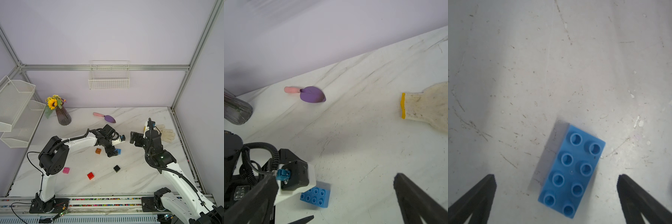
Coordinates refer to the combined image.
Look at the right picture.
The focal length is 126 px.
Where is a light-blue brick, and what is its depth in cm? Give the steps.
Location: (571, 170)
Endpoints: (554, 209), (587, 133)
Span in the image = √((587 - 554)² + (209 - 133)²) = 83 px
Real span ≈ 6.4 cm
Distance = focal length · real span / span in the image = 126 · 6.4 / 83 = 9.7 cm
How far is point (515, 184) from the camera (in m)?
0.12
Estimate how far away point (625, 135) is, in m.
0.12
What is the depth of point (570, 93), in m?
0.12
